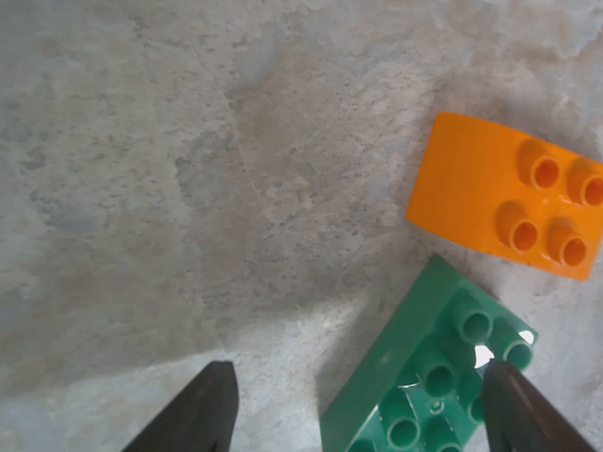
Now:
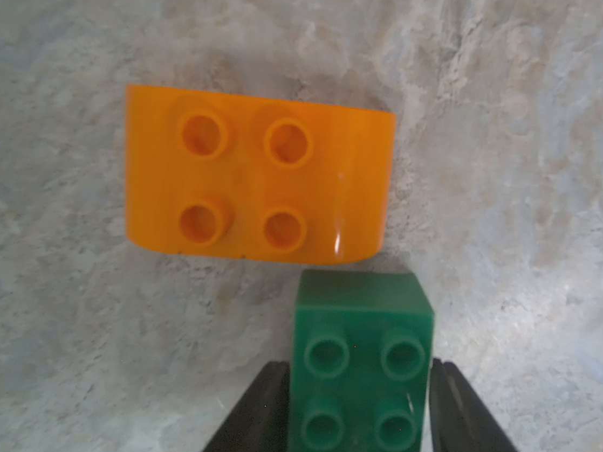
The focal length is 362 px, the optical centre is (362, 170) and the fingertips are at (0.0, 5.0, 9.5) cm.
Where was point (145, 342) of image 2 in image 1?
[379, 319]
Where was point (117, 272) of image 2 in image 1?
[376, 256]
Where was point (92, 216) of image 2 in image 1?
[371, 206]
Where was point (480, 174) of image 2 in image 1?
out of view
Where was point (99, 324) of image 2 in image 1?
[348, 297]
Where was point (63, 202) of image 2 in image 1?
[353, 190]
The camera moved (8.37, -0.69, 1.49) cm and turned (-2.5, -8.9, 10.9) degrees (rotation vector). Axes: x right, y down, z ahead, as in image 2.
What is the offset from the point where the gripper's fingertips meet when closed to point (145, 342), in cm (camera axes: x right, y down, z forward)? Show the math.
In image 1: (379, 319)
Lens distortion: small
Corrected for the turn = (379, 319) rotated by (2.5, 8.9, -10.9) degrees = (462, 293)
Shift in x = 462 − 145 = 317 px
Pixels from centre = 462 − 362 = 100 px
Depth = (focal length × move right − pixels from centre × move ahead) / shift = (362 × 8.37 − 100 × 1.49) / 317 = (3029.94 − 149) / 317 = 2880.94 / 317 = 9.1 cm
Right of the camera ≈ -5.4 cm
Down from the camera ≈ 4.0 cm
Offset = (right, down, depth) − fingertips = (-5.4, 4.0, 9.1) − (0.0, 5.0, 9.5) = (-5.4, -1.0, -0.4) cm
Between the fingers? no
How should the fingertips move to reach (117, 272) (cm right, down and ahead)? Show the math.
In image 1: (376, 256)
Lens distortion: small
Corrected for the turn = (376, 256) rotated by (2.5, 8.9, -10.9) degrees = (447, 232)
Shift in x = 447 − 117 = 330 px
Pixels from centre = 447 − 362 = 85 px
Depth = (focal length × move right − pixels from centre × move ahead) / shift = (362 × 8.37 − 85 × 1.49) / 330 = (3029.94 − 126.65) / 330 = 2903.29 / 330 = 8.8 cm
Right of the camera ≈ -5.9 cm
Down from the camera ≈ 2.3 cm
Offset = (right, down, depth) − fingertips = (-5.9, 2.3, 8.8) − (0.0, 5.0, 9.5) = (-5.9, -2.7, -0.7) cm
Between the fingers? no
